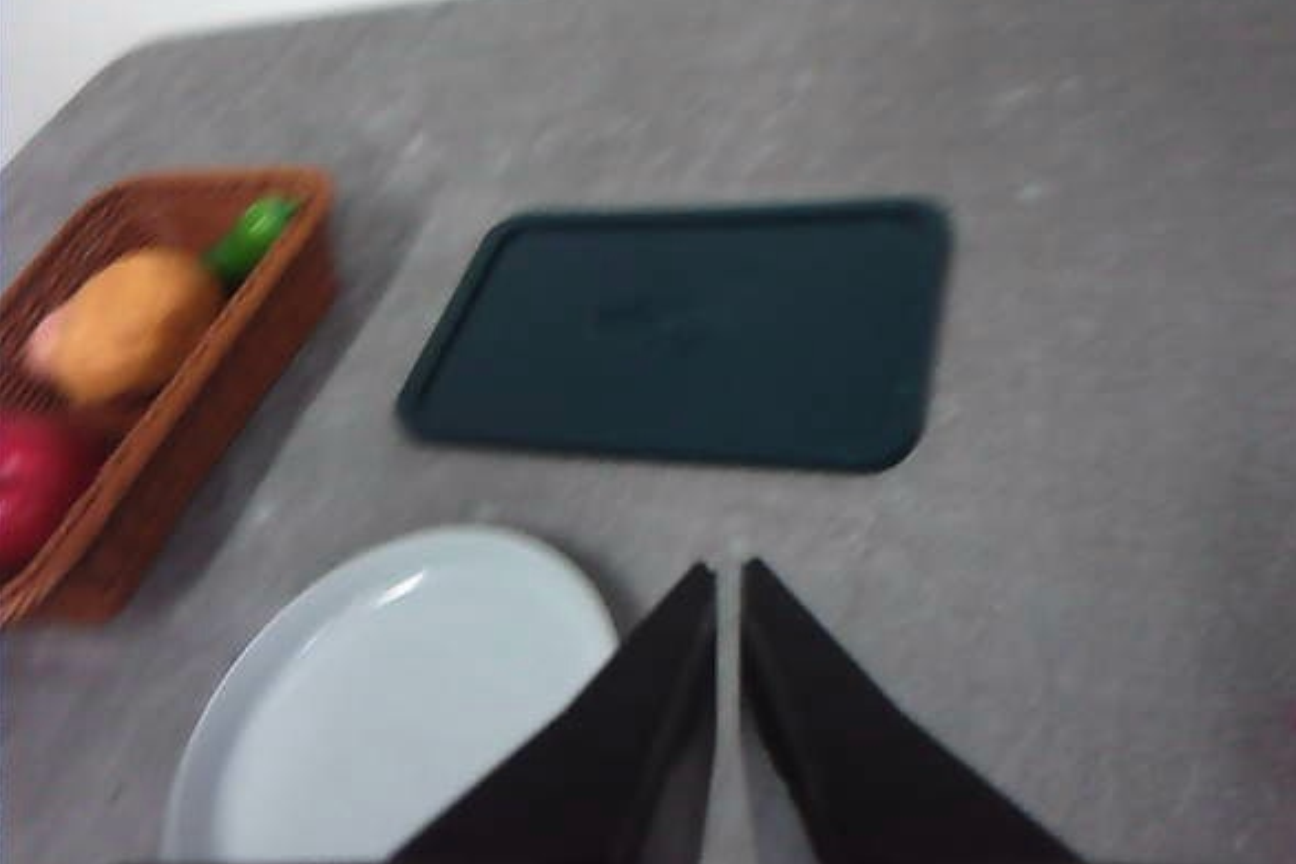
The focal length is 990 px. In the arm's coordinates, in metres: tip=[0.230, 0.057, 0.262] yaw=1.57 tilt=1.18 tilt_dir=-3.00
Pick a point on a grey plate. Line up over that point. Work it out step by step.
Grey plate: at (385, 690)
Where the gripper would land: below the picture
Offset right in the picture ≈ -0.221 m
Offset up in the picture ≈ 0.127 m
Picture right, in the arm's axes = (cos(yaw), sin(yaw)) = (cos(1.57), sin(1.57)) = (0.001, 1.000)
Picture up, in the arm's axes = (-sin(yaw), cos(yaw)) = (-1.000, 0.001)
Move = offset right × picture right + offset up × picture up = -0.221 × (0.001, 1.000) + 0.127 × (-1.000, 0.001) = (-0.127, -0.221) m
Goal = tip + move = (0.230, 0.057) + (-0.127, -0.221) = (0.103, -0.164) m
Distance to move = √((-0.127)² + (-0.221)²) = 0.255 m
Lined up to begin with (within 0.02 m)? 0.255 ≥ 0.02, so no
